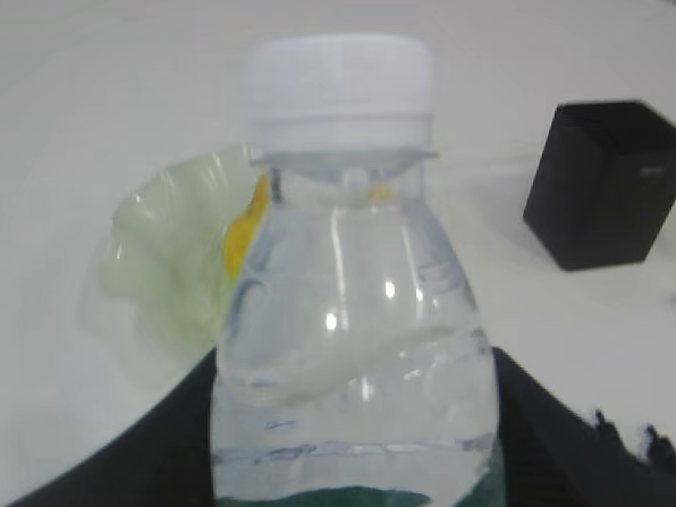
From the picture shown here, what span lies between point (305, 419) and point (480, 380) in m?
0.038

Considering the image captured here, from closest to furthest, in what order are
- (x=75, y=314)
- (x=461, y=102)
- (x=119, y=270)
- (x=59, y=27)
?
(x=119, y=270)
(x=75, y=314)
(x=461, y=102)
(x=59, y=27)

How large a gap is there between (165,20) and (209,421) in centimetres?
83.4

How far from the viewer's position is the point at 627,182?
0.394 meters

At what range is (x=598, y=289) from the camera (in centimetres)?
42.0

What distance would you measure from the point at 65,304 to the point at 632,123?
43.2 cm

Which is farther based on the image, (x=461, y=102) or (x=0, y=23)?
(x=0, y=23)

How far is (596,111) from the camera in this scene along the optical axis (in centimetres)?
43.5

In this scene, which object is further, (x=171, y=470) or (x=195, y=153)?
(x=195, y=153)

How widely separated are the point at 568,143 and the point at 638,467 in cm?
38.3

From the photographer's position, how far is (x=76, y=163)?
51.4cm

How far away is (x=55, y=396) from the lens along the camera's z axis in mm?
330

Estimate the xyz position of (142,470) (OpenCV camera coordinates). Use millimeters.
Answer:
(-26, 28, 75)

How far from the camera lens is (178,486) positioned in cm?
7.9

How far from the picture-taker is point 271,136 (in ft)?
0.417

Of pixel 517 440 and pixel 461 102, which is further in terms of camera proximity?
pixel 461 102

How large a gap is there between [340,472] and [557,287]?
0.368 m

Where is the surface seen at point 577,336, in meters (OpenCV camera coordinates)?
(0.163, 0.056, 0.381)

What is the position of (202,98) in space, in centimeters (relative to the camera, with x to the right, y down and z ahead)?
(-15.2, -17.4, 62.6)

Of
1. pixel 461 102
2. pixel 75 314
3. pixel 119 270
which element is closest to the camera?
pixel 119 270

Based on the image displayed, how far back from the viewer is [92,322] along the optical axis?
14.67 inches

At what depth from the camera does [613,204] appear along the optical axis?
404 millimetres
